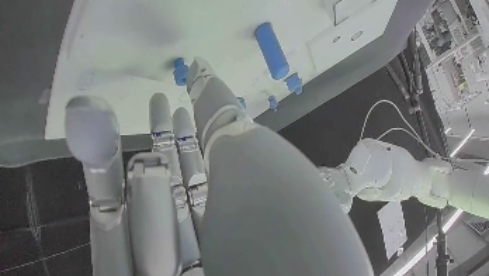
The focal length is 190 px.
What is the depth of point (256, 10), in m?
0.136
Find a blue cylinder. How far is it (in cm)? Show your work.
Pixel: (267, 41)
Opposite edges: (261, 26), (283, 78)
Apparent size = sqrt((283 - 261)^2 + (78 - 26)^2) = 56 px
True size: about 4.1 cm
Depth = focal length * true size / apparent size = 190 * 4.1 / 56 = 13.9 cm
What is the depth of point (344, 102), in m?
0.702
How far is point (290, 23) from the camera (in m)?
0.169
